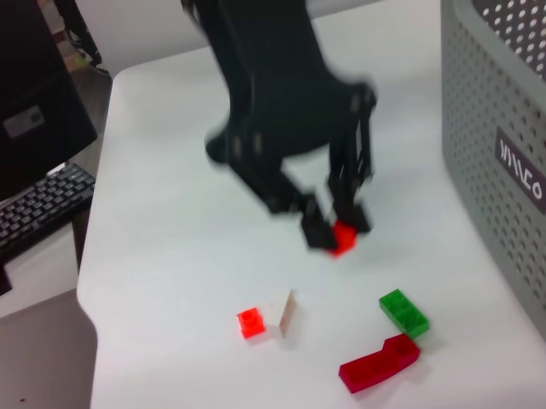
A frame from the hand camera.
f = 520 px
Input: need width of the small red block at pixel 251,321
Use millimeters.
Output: 14 millimeters
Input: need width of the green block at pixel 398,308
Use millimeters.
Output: 17 millimeters
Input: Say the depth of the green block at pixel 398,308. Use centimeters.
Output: 33.1 centimeters
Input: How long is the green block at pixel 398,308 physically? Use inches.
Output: 1.3 inches
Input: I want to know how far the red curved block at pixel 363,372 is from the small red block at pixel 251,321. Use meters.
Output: 0.082 meters
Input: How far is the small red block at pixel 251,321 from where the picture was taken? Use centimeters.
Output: 34.6 centimeters
